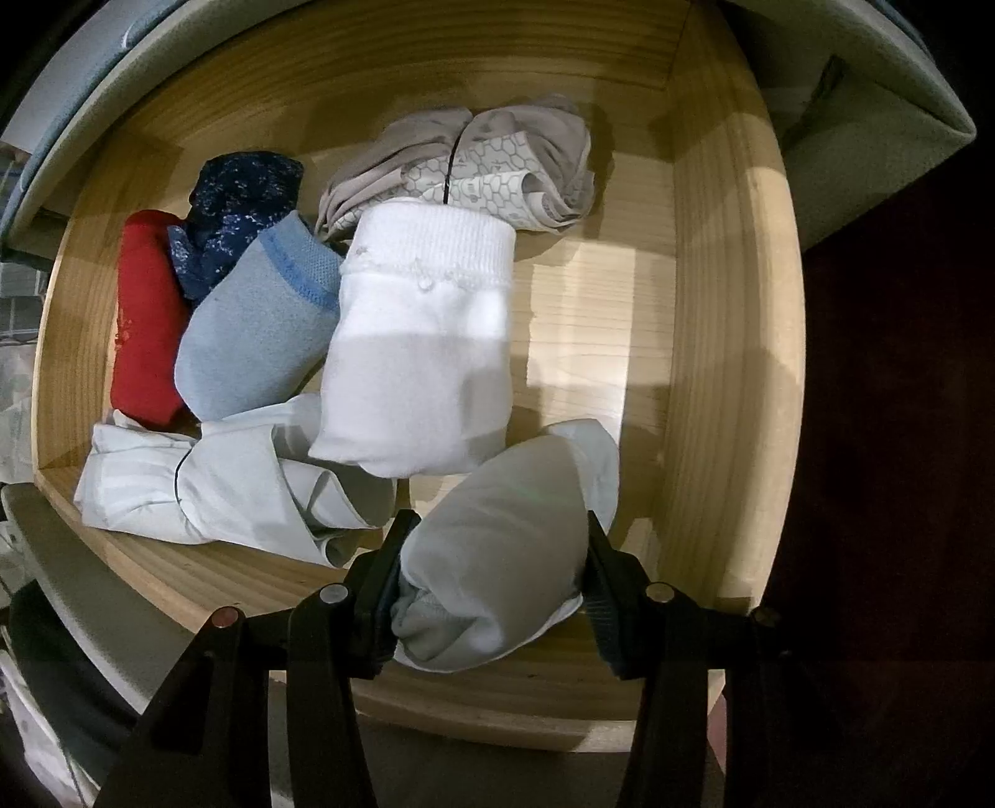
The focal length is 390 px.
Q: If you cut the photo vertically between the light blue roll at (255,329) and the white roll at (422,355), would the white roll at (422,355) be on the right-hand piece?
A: yes
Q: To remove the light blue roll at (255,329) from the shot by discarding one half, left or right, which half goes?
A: left
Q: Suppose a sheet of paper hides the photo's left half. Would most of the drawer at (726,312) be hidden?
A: no
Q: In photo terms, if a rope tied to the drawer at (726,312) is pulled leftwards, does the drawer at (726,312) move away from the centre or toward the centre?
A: toward the centre
